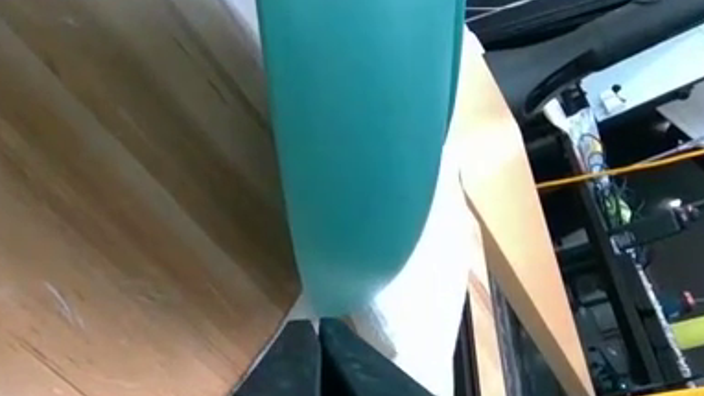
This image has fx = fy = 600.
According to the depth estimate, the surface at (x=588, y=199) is 2.5 m from the camera.
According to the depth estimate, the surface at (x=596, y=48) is 2.1 m from the camera.
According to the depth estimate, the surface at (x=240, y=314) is 0.2 m from the camera.
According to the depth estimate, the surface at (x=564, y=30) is 2.2 m from the camera.
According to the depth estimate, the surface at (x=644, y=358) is 1.9 m from the camera.
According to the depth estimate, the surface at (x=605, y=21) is 2.1 m from the camera.
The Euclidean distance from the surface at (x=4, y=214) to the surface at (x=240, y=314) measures 0.1 m.
